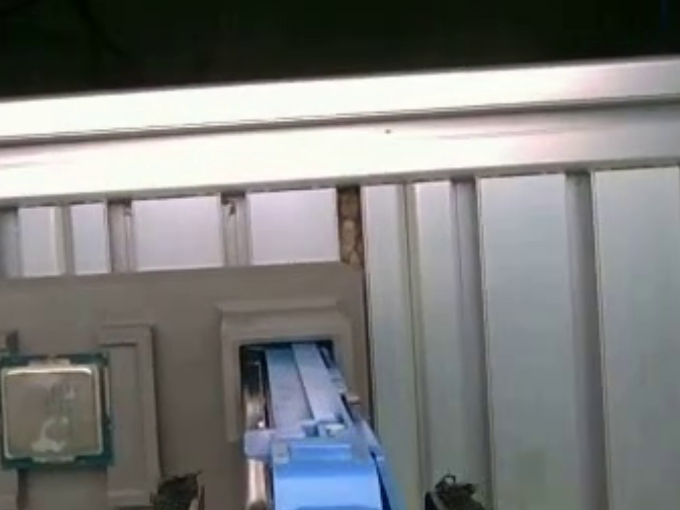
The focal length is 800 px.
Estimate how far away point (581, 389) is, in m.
0.275
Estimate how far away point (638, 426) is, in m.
0.275
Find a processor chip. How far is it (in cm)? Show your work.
Location: (51, 395)
Opposite edges: (52, 357), (56, 464)
Size in the image = sqrt((56 - 52)^2 + (464 - 357)^2) = 107 px
Physical size ≈ 3.5 cm
Distance = focal length * physical size / size in the image = 800 * 3.5 / 107 = 26.2 cm
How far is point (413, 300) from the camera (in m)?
0.276
